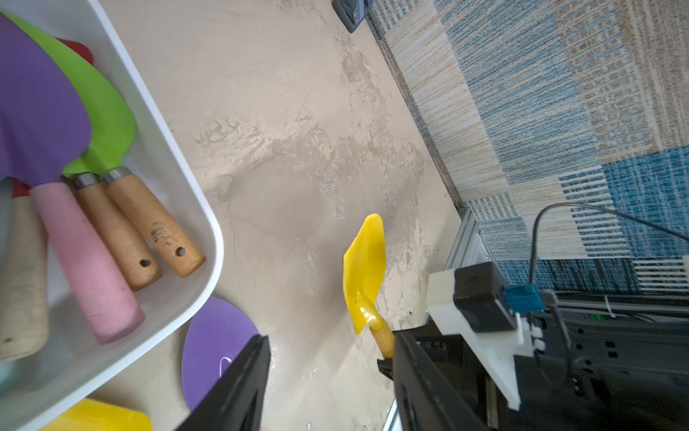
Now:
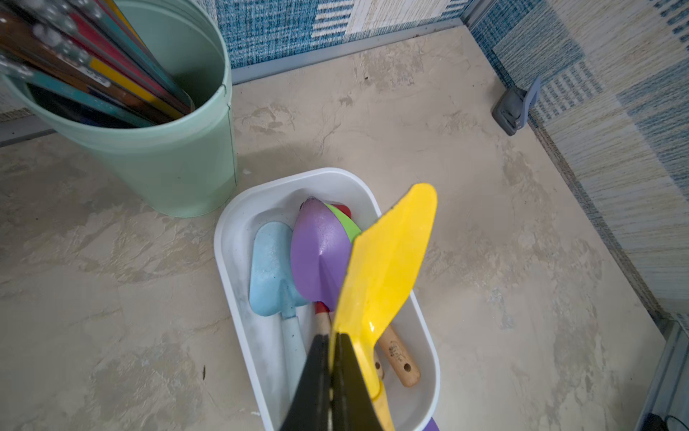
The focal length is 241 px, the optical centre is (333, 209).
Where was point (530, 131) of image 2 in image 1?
[373, 39]
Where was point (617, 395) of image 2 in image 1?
[427, 262]
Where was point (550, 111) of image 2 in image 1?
[389, 20]
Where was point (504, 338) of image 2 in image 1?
[337, 226]
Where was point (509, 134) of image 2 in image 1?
[350, 30]
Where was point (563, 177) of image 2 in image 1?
[399, 88]
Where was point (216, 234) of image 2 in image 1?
out of view
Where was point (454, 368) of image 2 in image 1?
[279, 259]
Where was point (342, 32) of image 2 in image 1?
out of view
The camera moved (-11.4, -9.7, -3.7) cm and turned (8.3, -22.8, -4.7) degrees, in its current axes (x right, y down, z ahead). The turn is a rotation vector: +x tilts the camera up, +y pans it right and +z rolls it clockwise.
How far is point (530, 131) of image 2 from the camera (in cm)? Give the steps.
Same point in image 1: (373, 39)
Lens distortion: small, but non-square pixels can throw off triangulation
Estimated depth ~ 49.6 cm
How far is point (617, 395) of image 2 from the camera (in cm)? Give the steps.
Same point in image 1: (427, 262)
Lens distortion: small, but non-square pixels can throw off triangulation
Estimated depth ~ 38.3 cm
